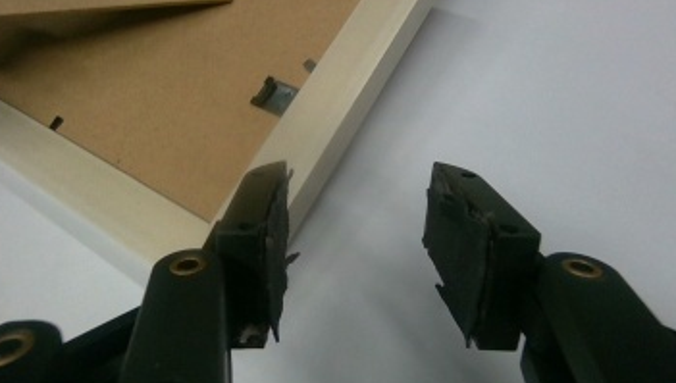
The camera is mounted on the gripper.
Relative to the camera, pixel (632, 54) sits at a depth of 19.7 centimetres.
Relative to the camera, pixel (93, 24) sits at a depth of 20.2 centimetres.
Relative to the camera, pixel (582, 101) sits at a depth of 18.6 centimetres.
